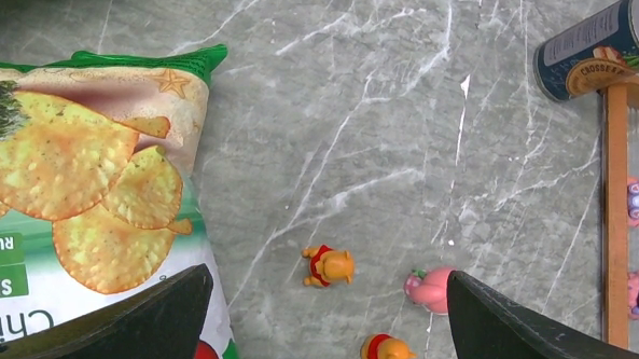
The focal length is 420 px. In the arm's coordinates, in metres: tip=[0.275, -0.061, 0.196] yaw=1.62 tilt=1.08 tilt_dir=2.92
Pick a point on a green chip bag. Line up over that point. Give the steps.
Green chip bag: at (101, 221)
Where the gripper would land: (227, 279)
Error right in the picture ≈ -0.079 m
Error up in the picture ≈ 0.027 m
Picture right, in the arm's axes = (cos(yaw), sin(yaw)) = (cos(1.62), sin(1.62)) = (-0.049, 0.999)
Picture up, in the arm's axes = (-sin(yaw), cos(yaw)) = (-0.999, -0.049)
Move = error right × picture right + error up × picture up = -0.079 × (-0.049, 0.999) + 0.027 × (-0.999, -0.049) = (-0.023, -0.080) m
New position = tip + move = (0.275, -0.061) + (-0.023, -0.080) = (0.252, -0.141) m
Distance to move = √((-0.023)² + (-0.080)²) = 0.083 m
Lined up to begin with (within 0.02 m)? 0.083 ≥ 0.02, so no
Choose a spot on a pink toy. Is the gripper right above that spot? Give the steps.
Pink toy: at (425, 288)
Where the gripper would land: (227, 279)
Error right in the picture ≈ 0.148 m
Error up in the picture ≈ -0.005 m
Picture right, in the arm's axes = (cos(yaw), sin(yaw)) = (cos(1.62), sin(1.62)) = (-0.049, 0.999)
Picture up, in the arm's axes = (-sin(yaw), cos(yaw)) = (-0.999, -0.049)
Move = error right × picture right + error up × picture up = 0.148 × (-0.049, 0.999) + (-0.005) × (-0.999, -0.049) = (-0.002, 0.148) m
New position = tip + move = (0.275, -0.061) + (-0.002, 0.148) = (0.273, 0.087) m
Distance to move = √((-0.002)² + 0.148²) = 0.148 m
Lined up (within 0.02 m)? 0.148 ≥ 0.02, so no
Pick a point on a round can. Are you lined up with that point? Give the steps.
Round can: at (626, 40)
Where the gripper would land: (227, 279)
Error right in the picture ≈ 0.326 m
Error up in the picture ≈ 0.220 m
Picture right, in the arm's axes = (cos(yaw), sin(yaw)) = (cos(1.62), sin(1.62)) = (-0.049, 0.999)
Picture up, in the arm's axes = (-sin(yaw), cos(yaw)) = (-0.999, -0.049)
Move = error right × picture right + error up × picture up = 0.326 × (-0.049, 0.999) + 0.220 × (-0.999, -0.049) = (-0.236, 0.315) m
New position = tip + move = (0.275, -0.061) + (-0.236, 0.315) = (0.039, 0.254) m
Distance to move = √((-0.236)² + 0.315²) = 0.394 m
Lined up (within 0.02 m)? 0.394 ≥ 0.02, so no
